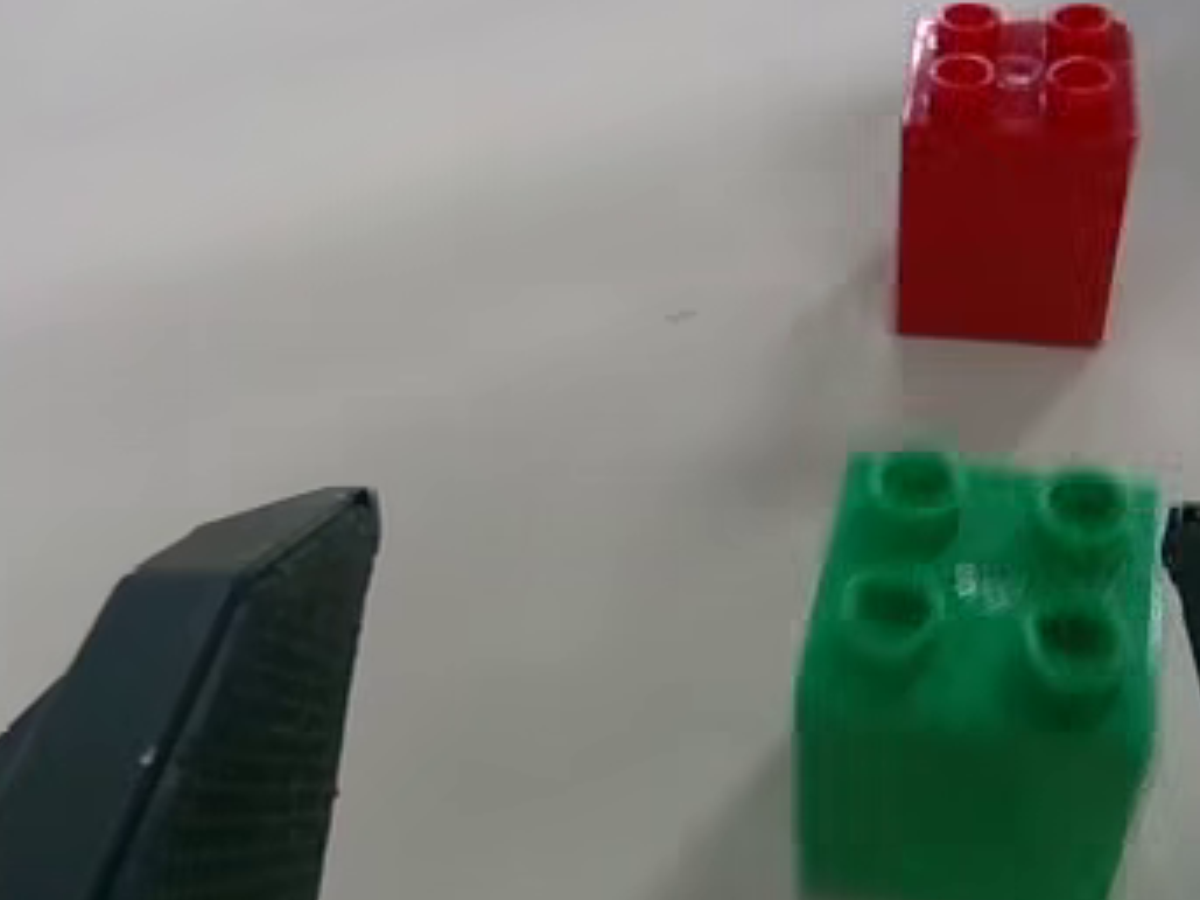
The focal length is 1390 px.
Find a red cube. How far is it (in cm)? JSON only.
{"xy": [1019, 176], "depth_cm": 19.0}
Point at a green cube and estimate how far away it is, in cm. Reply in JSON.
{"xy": [977, 733], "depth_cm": 12.1}
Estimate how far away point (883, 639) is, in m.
0.13
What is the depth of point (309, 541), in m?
0.09
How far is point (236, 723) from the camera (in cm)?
7.2
